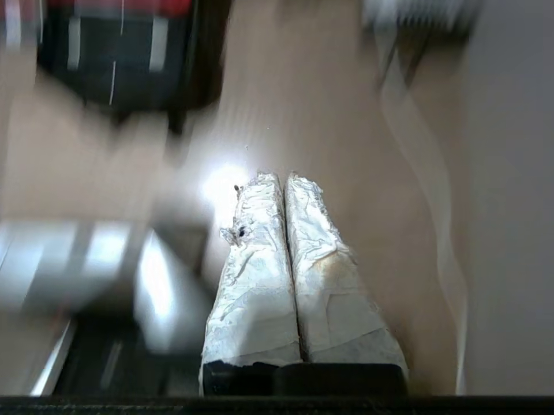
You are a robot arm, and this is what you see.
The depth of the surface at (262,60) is 84.9 centimetres.
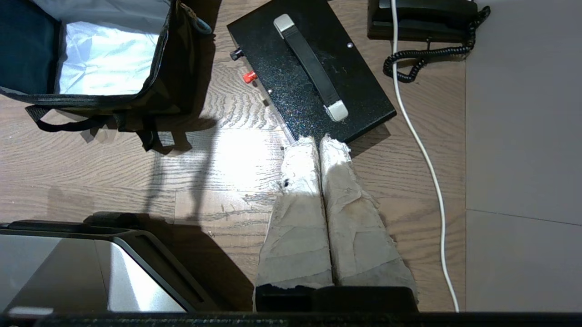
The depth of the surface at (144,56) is 62.5 centimetres.
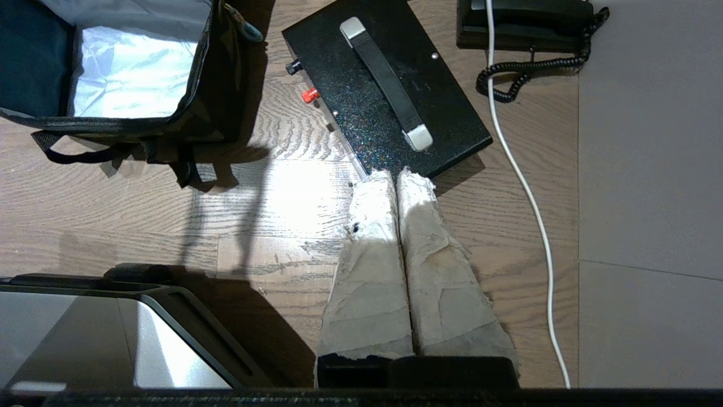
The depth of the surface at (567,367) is 59.2 centimetres.
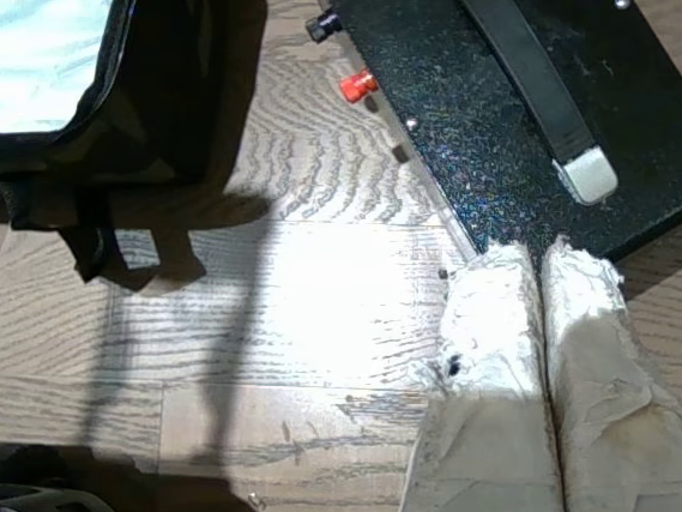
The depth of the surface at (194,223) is 65.4 centimetres.
